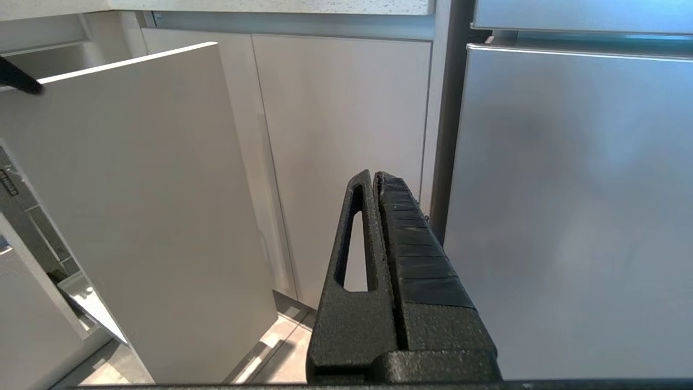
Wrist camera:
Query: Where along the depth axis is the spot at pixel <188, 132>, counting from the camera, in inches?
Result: Roughly 21.3 in
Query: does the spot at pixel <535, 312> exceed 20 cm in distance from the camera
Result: Yes
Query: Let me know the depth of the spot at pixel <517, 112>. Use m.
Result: Roughly 0.357 m
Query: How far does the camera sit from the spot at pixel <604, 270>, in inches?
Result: Roughly 15.2 in
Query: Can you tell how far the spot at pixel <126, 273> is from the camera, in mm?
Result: Roughly 511 mm
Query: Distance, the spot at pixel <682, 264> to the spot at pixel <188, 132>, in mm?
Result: Roughly 639 mm
